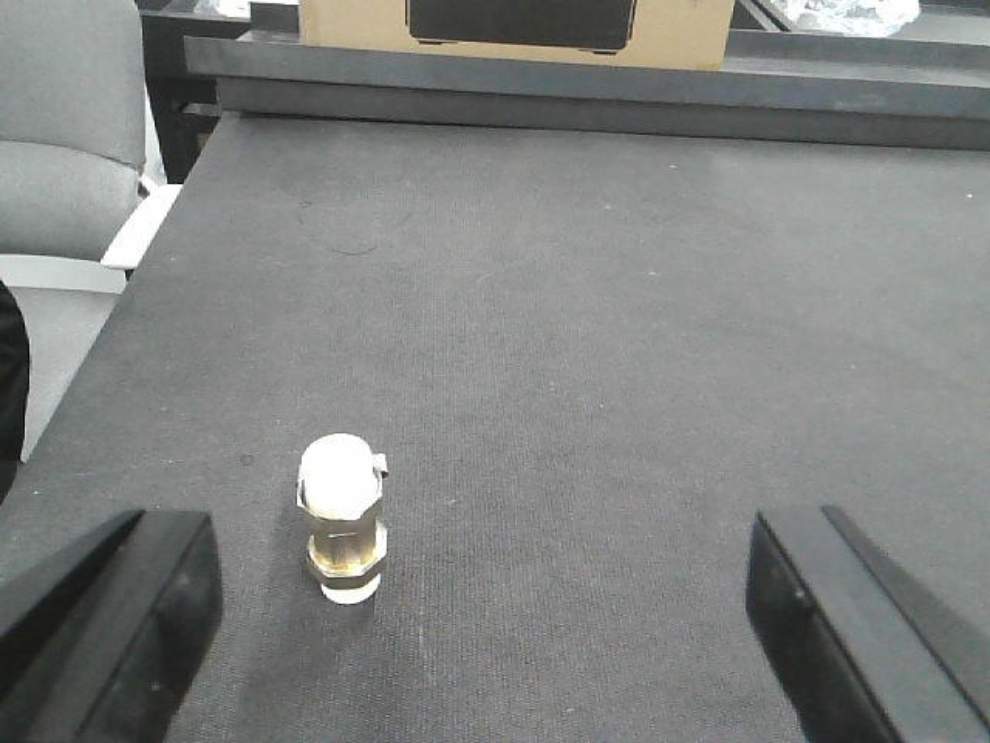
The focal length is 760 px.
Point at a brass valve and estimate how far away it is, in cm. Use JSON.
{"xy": [337, 494], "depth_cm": 35.5}
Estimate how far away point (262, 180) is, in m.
0.76
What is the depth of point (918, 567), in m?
0.44
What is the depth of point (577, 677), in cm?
37.8
